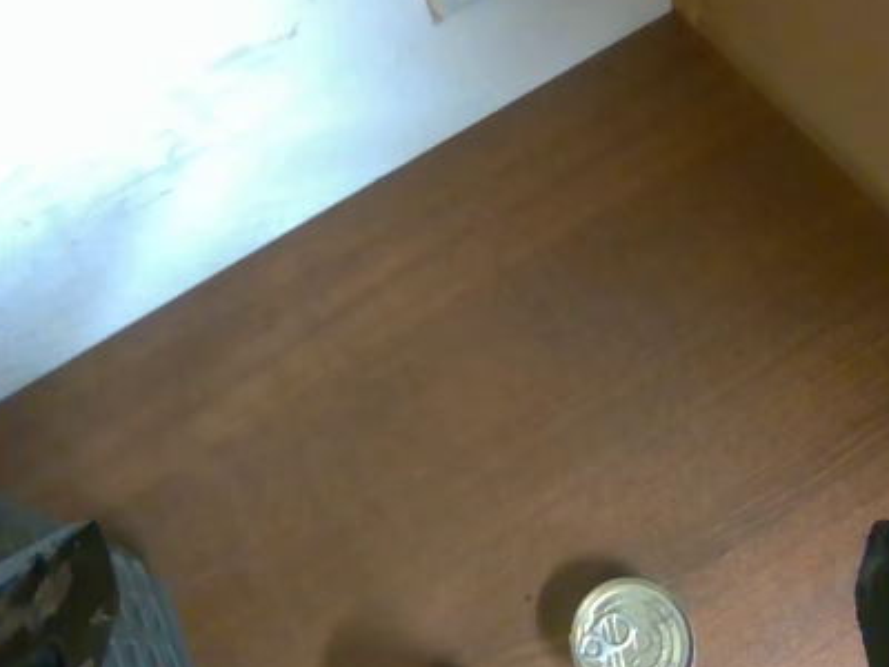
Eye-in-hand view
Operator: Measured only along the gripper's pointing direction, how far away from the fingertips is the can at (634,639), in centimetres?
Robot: about 24.4 centimetres
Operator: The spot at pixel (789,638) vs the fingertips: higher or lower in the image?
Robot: lower
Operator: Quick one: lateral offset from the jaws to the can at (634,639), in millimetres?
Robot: right by 87 millimetres
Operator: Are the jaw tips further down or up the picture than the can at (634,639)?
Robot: up
